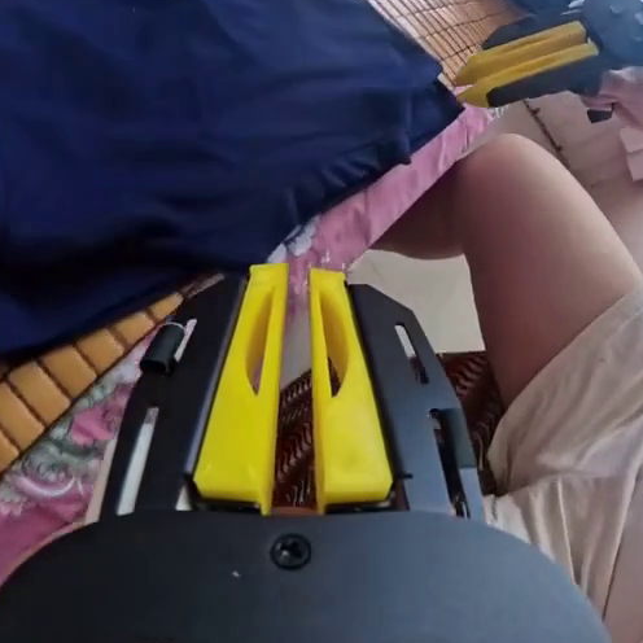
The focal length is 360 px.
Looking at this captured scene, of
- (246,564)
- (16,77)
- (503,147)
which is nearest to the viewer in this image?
(246,564)

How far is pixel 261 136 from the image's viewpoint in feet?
0.874

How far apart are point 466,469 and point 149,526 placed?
0.060 metres

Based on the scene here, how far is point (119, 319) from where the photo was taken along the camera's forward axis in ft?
0.717

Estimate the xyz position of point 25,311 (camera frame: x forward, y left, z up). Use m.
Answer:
(0.186, 0.187, -0.001)

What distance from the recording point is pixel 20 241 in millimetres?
179

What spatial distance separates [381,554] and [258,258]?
0.234 metres

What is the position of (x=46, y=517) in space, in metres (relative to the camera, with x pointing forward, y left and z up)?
(0.199, 0.193, -0.150)

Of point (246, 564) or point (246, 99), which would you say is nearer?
point (246, 564)

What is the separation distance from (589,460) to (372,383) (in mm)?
338

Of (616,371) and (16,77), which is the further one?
(616,371)

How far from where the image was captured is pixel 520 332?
376mm

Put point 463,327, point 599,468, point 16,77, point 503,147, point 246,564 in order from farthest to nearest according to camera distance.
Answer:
point 463,327, point 503,147, point 599,468, point 16,77, point 246,564

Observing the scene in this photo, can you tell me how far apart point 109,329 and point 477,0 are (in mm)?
844

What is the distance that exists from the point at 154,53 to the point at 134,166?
114mm

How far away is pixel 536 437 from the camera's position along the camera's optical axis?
0.342 meters

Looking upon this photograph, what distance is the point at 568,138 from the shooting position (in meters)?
1.558

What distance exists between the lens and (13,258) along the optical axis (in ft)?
0.586

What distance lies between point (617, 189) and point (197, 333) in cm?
210.7

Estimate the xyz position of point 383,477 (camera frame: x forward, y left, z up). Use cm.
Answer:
(6.8, -1.2, -3.1)

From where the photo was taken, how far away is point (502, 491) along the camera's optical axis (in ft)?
1.231

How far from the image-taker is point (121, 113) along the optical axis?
214mm

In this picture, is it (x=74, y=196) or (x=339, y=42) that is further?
(x=339, y=42)
